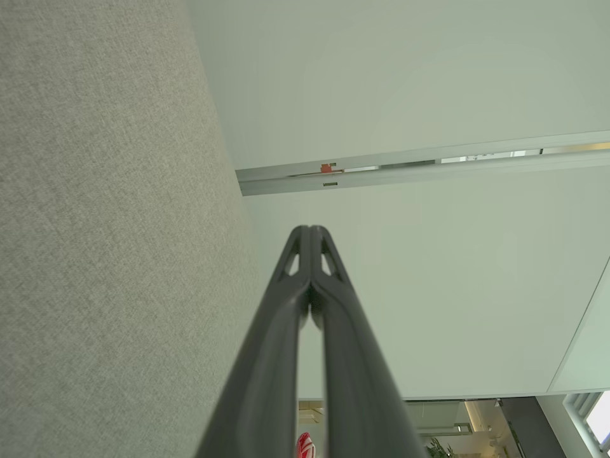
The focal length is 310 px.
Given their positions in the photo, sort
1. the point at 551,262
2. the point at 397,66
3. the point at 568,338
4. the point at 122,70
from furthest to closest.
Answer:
the point at 568,338 > the point at 551,262 > the point at 397,66 > the point at 122,70

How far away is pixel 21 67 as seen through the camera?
0.140m

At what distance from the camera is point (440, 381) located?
3.808ft

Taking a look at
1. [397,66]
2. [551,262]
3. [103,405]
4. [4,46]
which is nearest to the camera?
[4,46]

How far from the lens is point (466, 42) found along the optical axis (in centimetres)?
58.2

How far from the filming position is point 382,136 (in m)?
0.693

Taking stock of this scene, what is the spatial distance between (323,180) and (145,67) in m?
0.557

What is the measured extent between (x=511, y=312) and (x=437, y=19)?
0.844m

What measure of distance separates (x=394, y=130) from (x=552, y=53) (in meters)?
0.324

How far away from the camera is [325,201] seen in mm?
795

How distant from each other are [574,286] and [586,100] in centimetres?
53.5

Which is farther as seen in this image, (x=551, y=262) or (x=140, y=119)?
(x=551, y=262)

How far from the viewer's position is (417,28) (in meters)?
0.574

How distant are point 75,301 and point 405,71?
0.663 m

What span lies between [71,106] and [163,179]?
3.43 inches

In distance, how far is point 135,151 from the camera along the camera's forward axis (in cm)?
21.5

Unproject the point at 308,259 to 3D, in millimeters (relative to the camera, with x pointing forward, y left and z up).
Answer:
(86, -1, -8)

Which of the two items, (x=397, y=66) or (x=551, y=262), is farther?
(x=551, y=262)

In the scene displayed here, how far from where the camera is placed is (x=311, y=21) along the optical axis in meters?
0.581

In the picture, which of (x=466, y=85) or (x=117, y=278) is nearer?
(x=117, y=278)

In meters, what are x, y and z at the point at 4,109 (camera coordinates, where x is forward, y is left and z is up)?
(0.132, 0.137, 0.054)

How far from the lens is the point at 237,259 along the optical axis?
39.1 cm

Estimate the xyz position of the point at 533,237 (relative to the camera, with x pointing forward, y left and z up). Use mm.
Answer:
(809, -595, -22)
